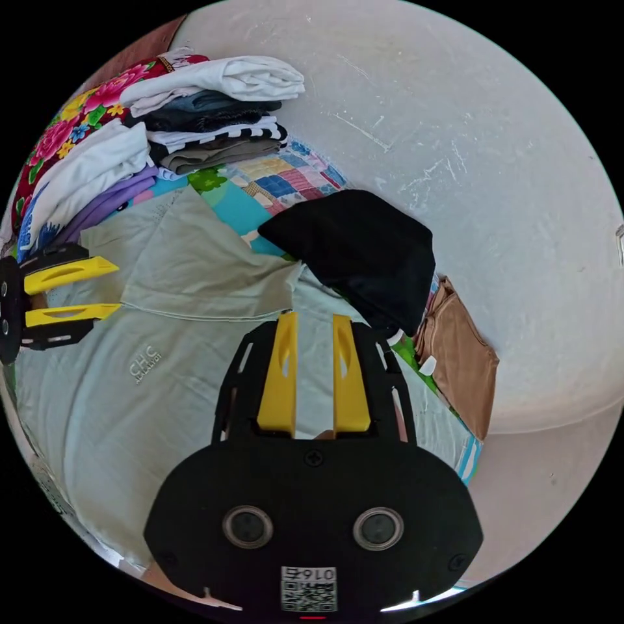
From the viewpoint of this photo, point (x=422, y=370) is 39.4 centimetres away.
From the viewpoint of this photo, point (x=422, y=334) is 44.4 centimetres away.
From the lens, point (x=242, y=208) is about 34.2 centimetres away.
